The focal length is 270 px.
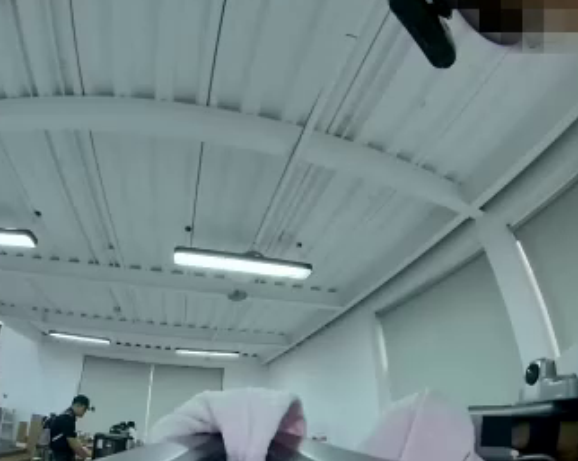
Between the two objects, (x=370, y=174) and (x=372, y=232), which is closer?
(x=370, y=174)

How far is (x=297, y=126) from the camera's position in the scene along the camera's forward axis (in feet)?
5.695

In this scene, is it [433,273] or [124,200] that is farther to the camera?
[433,273]

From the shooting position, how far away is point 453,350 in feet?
7.356

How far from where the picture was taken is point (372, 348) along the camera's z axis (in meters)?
3.035

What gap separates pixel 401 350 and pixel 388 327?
0.351 metres

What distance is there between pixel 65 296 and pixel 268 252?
3213 mm

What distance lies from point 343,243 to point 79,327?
436.1 centimetres

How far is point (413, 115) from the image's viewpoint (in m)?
1.737

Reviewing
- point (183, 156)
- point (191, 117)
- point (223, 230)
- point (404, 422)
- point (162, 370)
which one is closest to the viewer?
point (404, 422)

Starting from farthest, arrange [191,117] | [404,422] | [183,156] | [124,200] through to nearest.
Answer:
[124,200], [183,156], [191,117], [404,422]

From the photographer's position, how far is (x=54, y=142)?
149.2 centimetres

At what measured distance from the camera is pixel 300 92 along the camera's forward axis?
158.6 cm

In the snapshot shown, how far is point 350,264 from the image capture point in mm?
3063

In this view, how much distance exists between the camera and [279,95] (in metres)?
1.594

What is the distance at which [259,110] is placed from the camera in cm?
165.0

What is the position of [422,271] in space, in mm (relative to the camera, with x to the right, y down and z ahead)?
(1365, 374, 2687)

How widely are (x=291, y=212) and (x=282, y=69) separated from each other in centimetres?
115.4

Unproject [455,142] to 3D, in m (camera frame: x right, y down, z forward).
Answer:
(1.189, -0.662, 1.889)

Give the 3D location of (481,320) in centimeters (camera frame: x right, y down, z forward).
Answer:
(169.2, 68.0, 208.0)

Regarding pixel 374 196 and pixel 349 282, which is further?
pixel 349 282

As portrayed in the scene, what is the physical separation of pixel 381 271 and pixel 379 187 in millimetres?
1111

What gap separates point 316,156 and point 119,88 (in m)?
1.238
